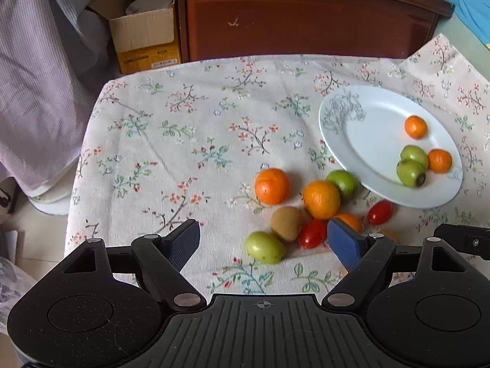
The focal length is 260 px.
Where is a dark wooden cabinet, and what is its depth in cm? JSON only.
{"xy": [299, 19], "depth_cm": 34.6}
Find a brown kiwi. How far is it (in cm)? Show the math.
Position in the image: (286, 224)
Opposite edges: (279, 237), (293, 206)
Span in pixels = sqrt((293 - 279)^2 + (237 - 206)^2) = 34 px
Actual span: about 2.7 cm
Depth = focal length * actual span / span in pixels = 260 * 2.7 / 34 = 20.6 cm
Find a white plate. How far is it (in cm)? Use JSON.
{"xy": [366, 135], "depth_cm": 30.6}
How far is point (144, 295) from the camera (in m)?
0.058
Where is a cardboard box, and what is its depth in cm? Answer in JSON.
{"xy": [145, 36], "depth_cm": 41.6}
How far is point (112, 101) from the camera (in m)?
0.306
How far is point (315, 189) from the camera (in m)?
0.219
